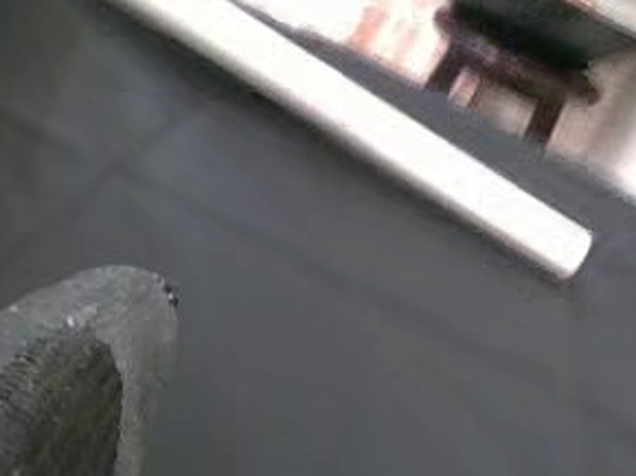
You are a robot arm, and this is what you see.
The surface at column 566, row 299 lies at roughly 522 millimeters from the camera.
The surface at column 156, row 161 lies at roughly 463 millimeters from the camera.
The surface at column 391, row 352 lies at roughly 405 millimeters from the camera.
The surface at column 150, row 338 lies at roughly 93 millimeters from the camera.
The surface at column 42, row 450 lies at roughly 72 millimeters from the camera.
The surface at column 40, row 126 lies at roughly 439 millimeters from the camera.
